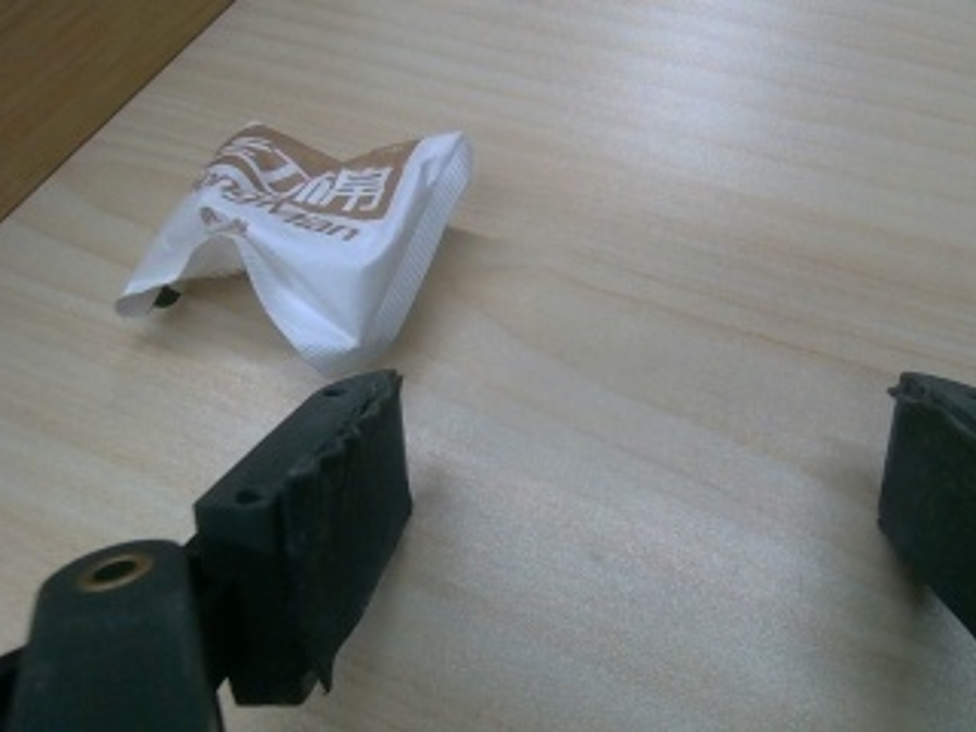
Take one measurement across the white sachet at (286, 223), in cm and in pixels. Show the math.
Actual span ≈ 4.0 cm
Endpoints: (190, 195), (427, 264)
Span in the image = √((427 - 190)² + (264 - 195)²) = 247 px
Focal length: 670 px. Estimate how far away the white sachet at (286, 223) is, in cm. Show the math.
Distance = focal length · actual span / span in the image = 670 · 4.0 / 247 = 10.9 cm
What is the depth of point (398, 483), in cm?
8.7
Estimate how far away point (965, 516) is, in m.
0.07
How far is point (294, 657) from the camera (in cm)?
6.3
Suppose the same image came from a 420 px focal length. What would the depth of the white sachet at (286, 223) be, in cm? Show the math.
Distance = focal length · actual span / span in the image = 420 · 4.0 / 247 = 6.8 cm
